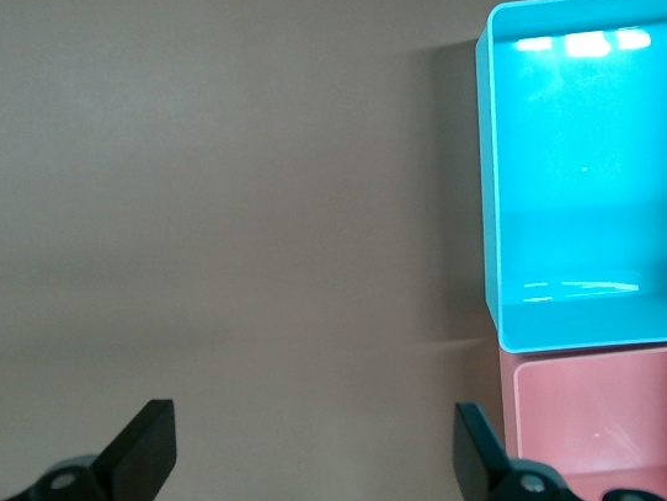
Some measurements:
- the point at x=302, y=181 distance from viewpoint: 53.3 cm
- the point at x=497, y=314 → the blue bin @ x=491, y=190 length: 12.0 cm
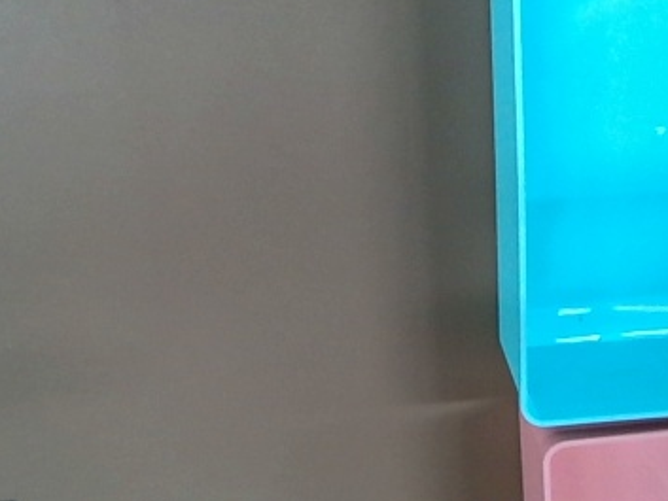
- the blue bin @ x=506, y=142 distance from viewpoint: 45.3 cm
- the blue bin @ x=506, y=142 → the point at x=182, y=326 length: 26.1 cm
